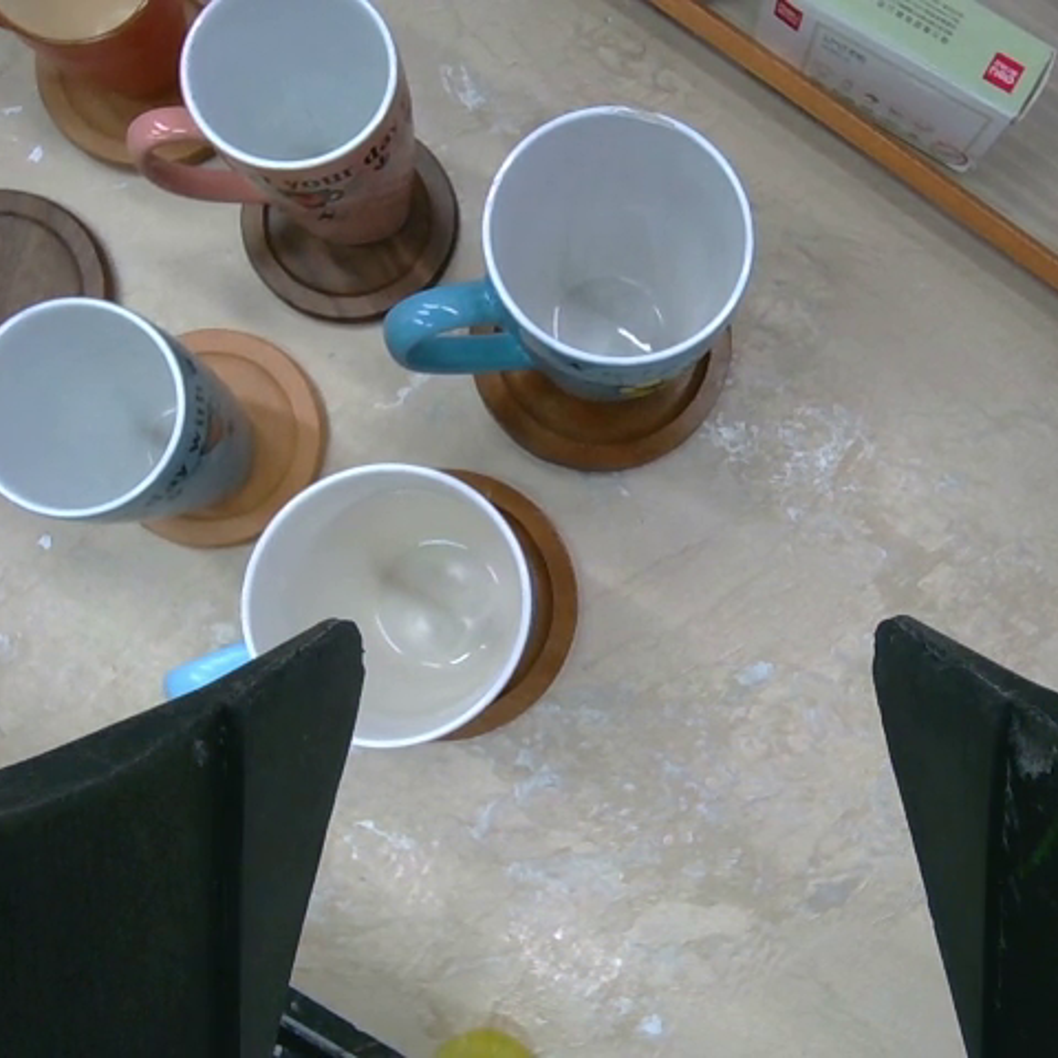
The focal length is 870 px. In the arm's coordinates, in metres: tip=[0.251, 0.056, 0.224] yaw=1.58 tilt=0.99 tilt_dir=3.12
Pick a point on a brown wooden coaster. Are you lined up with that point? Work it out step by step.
Brown wooden coaster: pixel (278, 395)
Spot straight below the gripper: (592, 629)
Offset right in the picture ~ -0.130 m
Offset up in the picture ~ 0.095 m
Picture right, in the arm's axes = (cos(yaw), sin(yaw)) = (cos(1.58), sin(1.58)) = (-0.009, 1.000)
Picture up, in the arm's axes = (-sin(yaw), cos(yaw)) = (-1.000, -0.009)
Move = offset right * picture right + offset up * picture up = -0.130 * (-0.009, 1.000) + 0.095 * (-1.000, -0.009) = (-0.094, -0.131) m
New position = tip + move = (0.251, 0.056) + (-0.094, -0.131) = (0.157, -0.075) m
Length of the move = sqrt((-0.094)**2 + (-0.131)**2) = 0.161 m
Lined up (within 0.02 m)? 0.161 >= 0.02, so no
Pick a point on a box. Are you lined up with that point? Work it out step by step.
Box: pixel (940, 71)
Spot straight below the gripper: (592, 629)
Offset right in the picture ~ 0.132 m
Offset up in the picture ~ 0.212 m
Picture right, in the arm's axes = (cos(yaw), sin(yaw)) = (cos(1.58), sin(1.58)) = (-0.009, 1.000)
Picture up, in the arm's axes = (-sin(yaw), cos(yaw)) = (-1.000, -0.009)
Move = offset right * picture right + offset up * picture up = 0.132 * (-0.009, 1.000) + 0.212 * (-1.000, -0.009) = (-0.213, 0.130) m
New position = tip + move = (0.251, 0.056) + (-0.213, 0.130) = (0.038, 0.186) m
Length of the move = sqrt((-0.213)**2 + 0.130**2) = 0.250 m
Lined up (within 0.02 m)? 0.250 >= 0.02, so no
